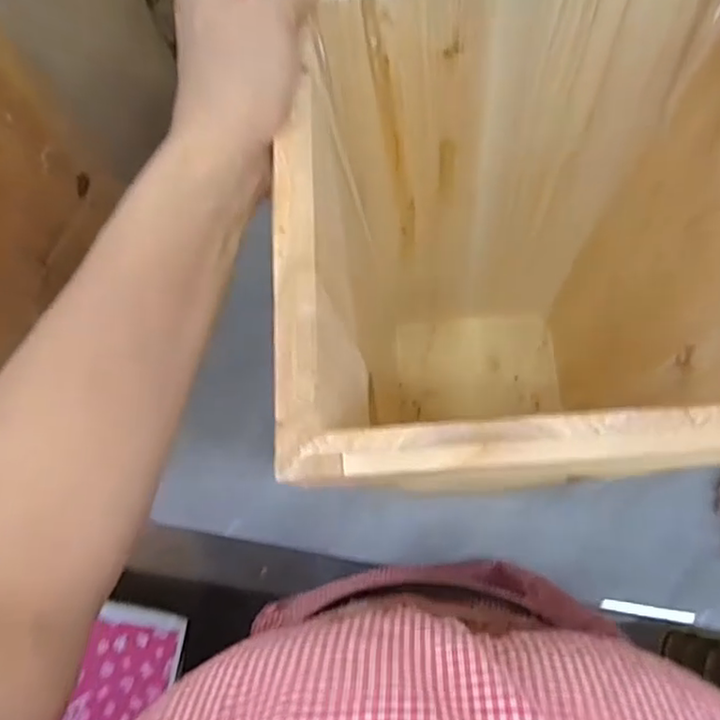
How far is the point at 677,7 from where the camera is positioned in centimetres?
32.1

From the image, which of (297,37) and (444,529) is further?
(444,529)

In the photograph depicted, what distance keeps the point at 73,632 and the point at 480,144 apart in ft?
1.20

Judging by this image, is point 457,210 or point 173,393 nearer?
point 173,393

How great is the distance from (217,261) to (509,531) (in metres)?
0.49

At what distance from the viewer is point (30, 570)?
0.25m

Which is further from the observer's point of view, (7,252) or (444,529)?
(444,529)

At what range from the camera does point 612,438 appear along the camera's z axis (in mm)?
246

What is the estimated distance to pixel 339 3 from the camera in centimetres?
32.1

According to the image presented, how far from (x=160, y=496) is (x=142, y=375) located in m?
0.45

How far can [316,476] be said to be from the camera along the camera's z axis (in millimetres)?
255

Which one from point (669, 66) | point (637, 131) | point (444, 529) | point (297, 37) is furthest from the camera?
point (444, 529)

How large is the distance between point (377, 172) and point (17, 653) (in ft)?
1.14

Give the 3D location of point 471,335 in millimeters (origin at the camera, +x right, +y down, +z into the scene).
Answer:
(127, -28, 688)

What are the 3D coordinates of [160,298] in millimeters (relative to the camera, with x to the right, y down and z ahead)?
(-87, -28, 285)

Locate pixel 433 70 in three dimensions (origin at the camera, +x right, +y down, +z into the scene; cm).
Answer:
(4.4, -17.0, 36.1)

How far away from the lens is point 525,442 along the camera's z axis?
0.806ft

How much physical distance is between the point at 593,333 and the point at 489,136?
0.22m

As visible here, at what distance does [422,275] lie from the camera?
0.62 metres

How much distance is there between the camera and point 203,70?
11.45 inches

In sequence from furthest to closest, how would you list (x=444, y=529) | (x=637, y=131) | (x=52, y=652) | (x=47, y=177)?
(x=444, y=529)
(x=47, y=177)
(x=637, y=131)
(x=52, y=652)

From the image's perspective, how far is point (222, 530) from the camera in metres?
0.69

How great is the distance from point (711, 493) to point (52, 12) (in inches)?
30.28
